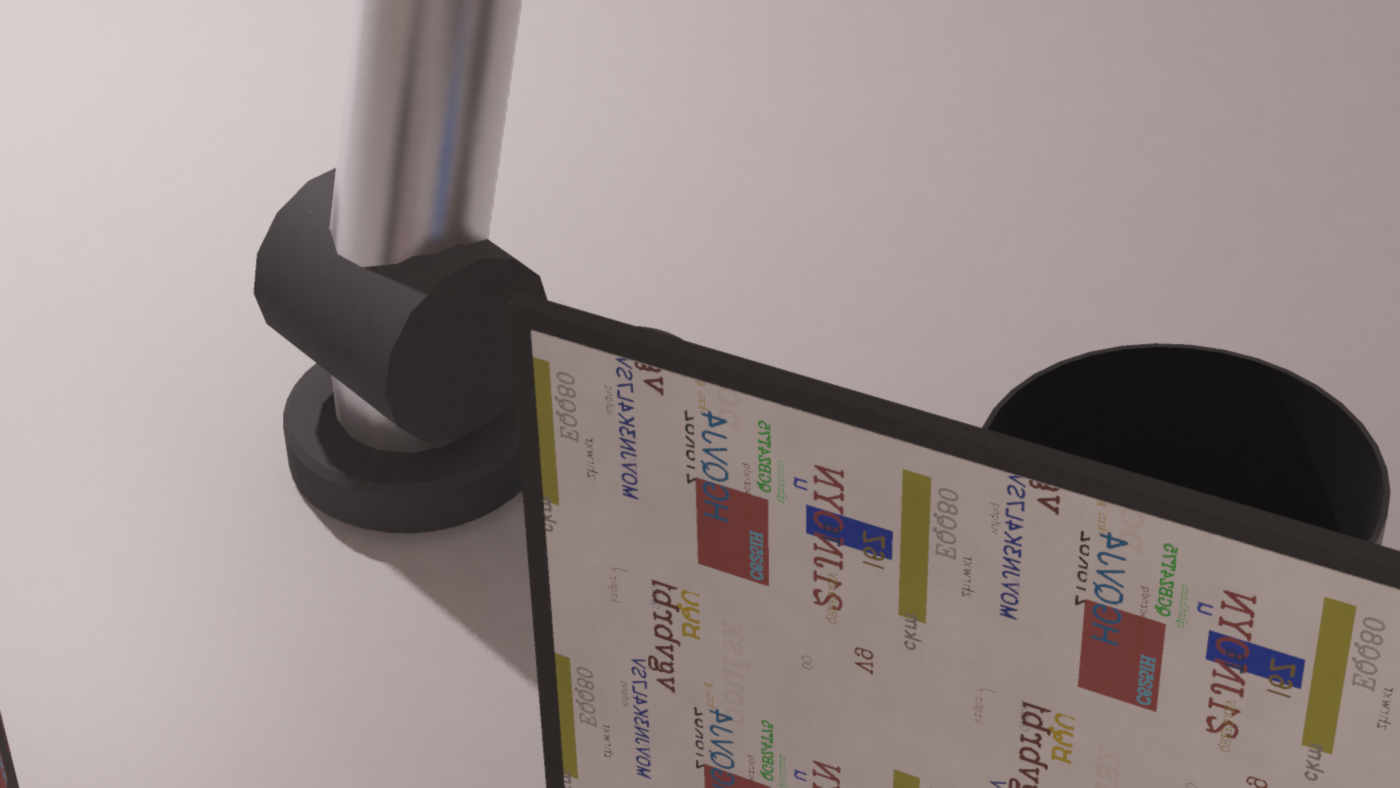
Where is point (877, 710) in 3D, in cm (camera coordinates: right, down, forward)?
(6.3, 11.2, 103.6)

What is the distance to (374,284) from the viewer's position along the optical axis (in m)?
1.490

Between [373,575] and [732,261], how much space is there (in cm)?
33.1

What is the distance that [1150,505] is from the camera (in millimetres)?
920

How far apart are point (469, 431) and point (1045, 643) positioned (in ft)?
2.033

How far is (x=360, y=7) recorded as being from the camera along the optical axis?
1.449 m

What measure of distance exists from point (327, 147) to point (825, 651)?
899mm

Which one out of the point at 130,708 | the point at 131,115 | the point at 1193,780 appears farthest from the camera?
the point at 131,115

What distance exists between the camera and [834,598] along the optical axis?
3.319 ft

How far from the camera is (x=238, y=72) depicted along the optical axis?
1917 mm

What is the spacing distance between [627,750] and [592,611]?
6.9cm

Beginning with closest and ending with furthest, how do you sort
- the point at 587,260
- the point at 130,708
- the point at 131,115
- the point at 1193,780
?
the point at 1193,780, the point at 130,708, the point at 587,260, the point at 131,115

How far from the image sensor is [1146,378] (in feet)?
4.931

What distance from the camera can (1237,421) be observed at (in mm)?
1507

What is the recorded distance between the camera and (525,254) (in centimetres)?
175.6

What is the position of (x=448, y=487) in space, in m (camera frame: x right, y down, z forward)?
(-0.133, 0.049, 1.545)

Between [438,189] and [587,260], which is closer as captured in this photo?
[438,189]

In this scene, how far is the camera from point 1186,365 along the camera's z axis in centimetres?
149.6

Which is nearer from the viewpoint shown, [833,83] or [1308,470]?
[1308,470]

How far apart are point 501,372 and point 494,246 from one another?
71mm

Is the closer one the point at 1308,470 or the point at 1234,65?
the point at 1308,470

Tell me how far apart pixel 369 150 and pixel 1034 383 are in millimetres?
355

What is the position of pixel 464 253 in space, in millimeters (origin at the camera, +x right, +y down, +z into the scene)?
(-120, -72, 1492)
